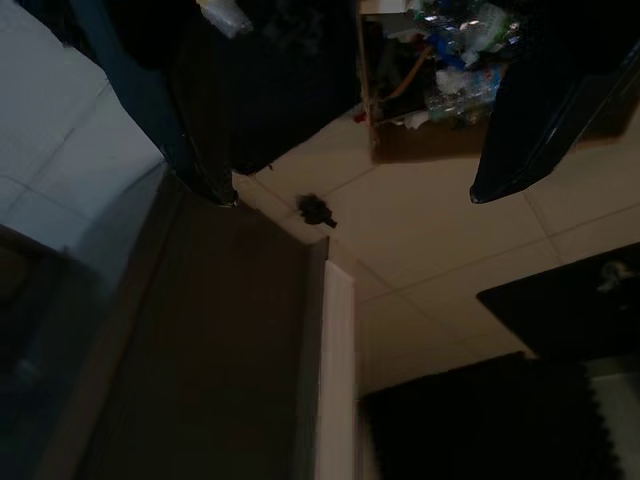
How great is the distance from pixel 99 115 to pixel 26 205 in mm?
410

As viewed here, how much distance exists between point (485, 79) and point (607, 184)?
51.5cm

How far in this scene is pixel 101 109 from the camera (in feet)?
2.530

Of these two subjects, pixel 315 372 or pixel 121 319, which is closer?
pixel 121 319

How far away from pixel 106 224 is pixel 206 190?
36.08 inches

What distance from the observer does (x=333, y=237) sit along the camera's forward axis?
1.058 m

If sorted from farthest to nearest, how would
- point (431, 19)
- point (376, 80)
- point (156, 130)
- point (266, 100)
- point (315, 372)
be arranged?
point (315, 372), point (266, 100), point (376, 80), point (431, 19), point (156, 130)

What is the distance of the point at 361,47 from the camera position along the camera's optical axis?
496 millimetres

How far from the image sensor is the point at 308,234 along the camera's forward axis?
3.447 feet

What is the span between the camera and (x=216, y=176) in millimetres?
96

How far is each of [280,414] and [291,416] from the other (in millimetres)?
30

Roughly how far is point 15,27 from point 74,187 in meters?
0.373

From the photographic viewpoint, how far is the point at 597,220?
3.145 ft

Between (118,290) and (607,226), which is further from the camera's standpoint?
(607,226)

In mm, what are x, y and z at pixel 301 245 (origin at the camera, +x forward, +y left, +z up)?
(1066, 50, -4)

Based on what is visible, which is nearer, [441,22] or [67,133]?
[441,22]

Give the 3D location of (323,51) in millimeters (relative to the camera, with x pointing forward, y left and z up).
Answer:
(654, -5, 319)

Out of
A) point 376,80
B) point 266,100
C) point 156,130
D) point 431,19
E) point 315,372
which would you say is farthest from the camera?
point 315,372

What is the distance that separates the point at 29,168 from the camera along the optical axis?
2.950ft

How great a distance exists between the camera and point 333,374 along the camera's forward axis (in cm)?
88.3

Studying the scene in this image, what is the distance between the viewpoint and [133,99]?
0.069 meters

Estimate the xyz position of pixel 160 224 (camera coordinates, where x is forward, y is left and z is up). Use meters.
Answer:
(0.751, 0.303, 0.037)

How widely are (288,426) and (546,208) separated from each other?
0.769 m
